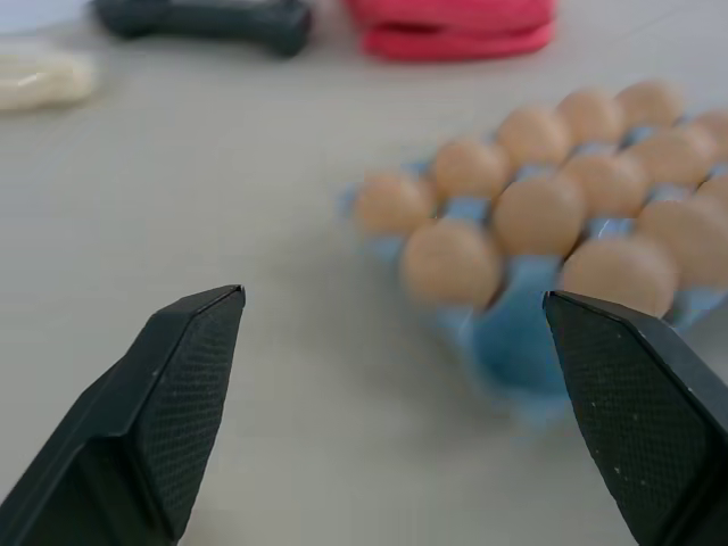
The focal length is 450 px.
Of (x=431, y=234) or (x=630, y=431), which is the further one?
(x=431, y=234)

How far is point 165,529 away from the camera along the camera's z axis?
65 millimetres

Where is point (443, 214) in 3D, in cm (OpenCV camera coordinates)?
(3.6, -2.7, 20.5)

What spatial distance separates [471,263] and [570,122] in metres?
0.122

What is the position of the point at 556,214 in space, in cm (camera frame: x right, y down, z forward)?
(7.8, -2.4, 18.0)

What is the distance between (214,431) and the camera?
83 mm

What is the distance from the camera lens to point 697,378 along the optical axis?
0.204 ft

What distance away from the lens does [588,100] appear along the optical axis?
237 mm

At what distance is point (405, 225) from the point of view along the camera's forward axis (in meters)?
0.198

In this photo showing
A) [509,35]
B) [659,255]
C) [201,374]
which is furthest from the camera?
[509,35]

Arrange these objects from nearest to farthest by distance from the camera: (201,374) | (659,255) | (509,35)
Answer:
(201,374), (659,255), (509,35)

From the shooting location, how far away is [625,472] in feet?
0.236

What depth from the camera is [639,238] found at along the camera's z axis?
174mm

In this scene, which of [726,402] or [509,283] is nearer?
[726,402]

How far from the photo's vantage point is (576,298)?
0.303 feet

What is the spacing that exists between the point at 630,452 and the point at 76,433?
81 mm

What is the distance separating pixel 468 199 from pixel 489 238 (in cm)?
2.8

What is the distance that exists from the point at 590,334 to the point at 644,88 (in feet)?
0.780

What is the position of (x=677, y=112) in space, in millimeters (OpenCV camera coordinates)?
(177, -92, 250)

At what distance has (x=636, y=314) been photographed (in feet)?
0.253

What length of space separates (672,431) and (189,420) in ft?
0.234

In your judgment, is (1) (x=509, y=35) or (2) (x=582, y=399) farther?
(1) (x=509, y=35)

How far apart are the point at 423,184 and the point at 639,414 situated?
0.156 metres
